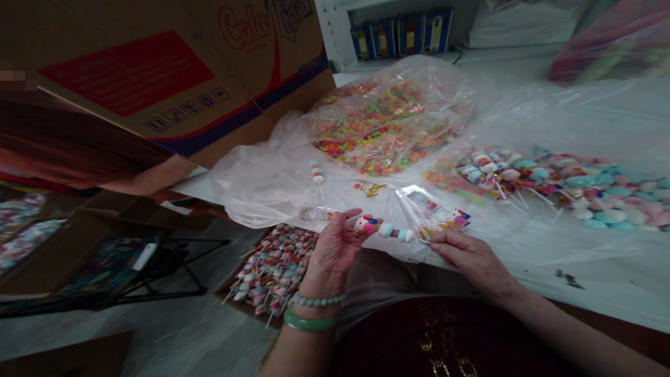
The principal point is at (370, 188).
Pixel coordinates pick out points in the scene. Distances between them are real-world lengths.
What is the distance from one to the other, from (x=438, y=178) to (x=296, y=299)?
38.2 cm

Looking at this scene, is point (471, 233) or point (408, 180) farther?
point (408, 180)

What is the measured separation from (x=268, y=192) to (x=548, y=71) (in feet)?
3.183

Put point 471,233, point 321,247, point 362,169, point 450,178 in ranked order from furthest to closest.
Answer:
point 362,169 → point 450,178 → point 471,233 → point 321,247

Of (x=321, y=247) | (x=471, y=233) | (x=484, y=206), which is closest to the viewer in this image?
(x=321, y=247)

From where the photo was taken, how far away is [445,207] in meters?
0.346

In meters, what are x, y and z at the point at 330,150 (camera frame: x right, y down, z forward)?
(-0.123, -0.156, 0.521)

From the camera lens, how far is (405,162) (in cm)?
44.8

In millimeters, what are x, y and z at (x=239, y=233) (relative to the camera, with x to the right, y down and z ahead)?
(-928, 422, 1190)

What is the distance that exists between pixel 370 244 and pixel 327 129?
1.601ft

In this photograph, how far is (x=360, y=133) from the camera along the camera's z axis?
1.805ft

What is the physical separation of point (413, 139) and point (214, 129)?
1.762 ft

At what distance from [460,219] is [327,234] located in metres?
0.248

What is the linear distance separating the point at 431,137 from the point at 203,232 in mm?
1633

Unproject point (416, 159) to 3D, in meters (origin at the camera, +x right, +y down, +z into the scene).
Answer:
(0.128, -0.108, 0.460)

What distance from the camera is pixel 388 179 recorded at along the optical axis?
42.8 cm

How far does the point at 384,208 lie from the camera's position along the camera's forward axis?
1.161 feet

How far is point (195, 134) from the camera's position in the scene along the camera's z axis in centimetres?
41.3

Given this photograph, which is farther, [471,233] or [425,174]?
[425,174]

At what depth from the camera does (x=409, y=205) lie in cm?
37.2

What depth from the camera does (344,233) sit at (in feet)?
0.960

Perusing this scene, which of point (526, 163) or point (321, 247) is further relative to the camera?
point (526, 163)

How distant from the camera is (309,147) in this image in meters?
0.513
